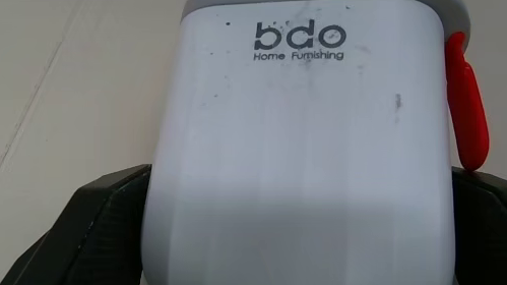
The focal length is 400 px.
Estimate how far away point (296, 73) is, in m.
0.08
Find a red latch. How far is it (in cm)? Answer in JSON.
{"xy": [468, 110], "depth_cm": 9.0}
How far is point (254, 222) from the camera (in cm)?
6.8
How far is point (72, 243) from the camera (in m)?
0.06
